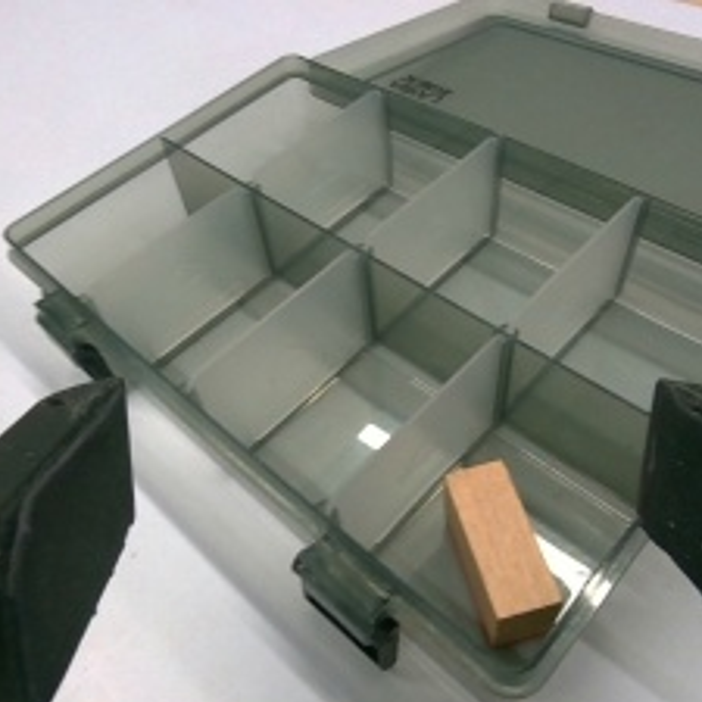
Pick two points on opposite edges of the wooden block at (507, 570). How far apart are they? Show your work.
Actual span ≈ 3.8 cm
Endpoints: (474, 469), (530, 637)
Span in the image = √((530 − 474)² + (637 − 469)²) = 177 px
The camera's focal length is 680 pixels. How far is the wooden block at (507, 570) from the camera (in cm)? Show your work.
Depth = focal length × actual span / span in the image = 680 × 3.8 / 177 = 14.6 cm
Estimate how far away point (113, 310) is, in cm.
19.9
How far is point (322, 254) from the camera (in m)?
0.203
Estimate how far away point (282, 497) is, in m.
0.146
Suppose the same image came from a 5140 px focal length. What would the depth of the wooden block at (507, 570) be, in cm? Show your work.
Depth = focal length × actual span / span in the image = 5140 × 3.8 / 177 = 110.4 cm
